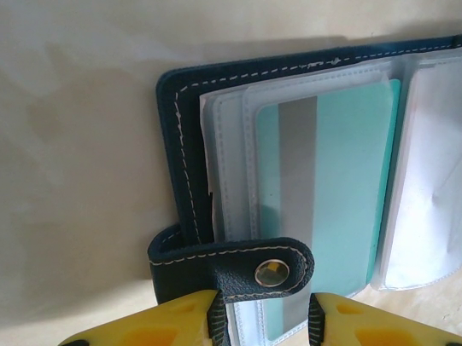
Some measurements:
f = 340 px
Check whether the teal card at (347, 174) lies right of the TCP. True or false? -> true
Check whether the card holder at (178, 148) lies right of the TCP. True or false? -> false
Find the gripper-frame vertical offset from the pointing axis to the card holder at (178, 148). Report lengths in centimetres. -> You'd move 4.5 centimetres up.
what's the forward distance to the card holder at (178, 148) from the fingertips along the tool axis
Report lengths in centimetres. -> About 0.6 centimetres.
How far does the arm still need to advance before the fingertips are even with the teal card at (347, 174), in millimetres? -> 28 millimetres from the fingertips.
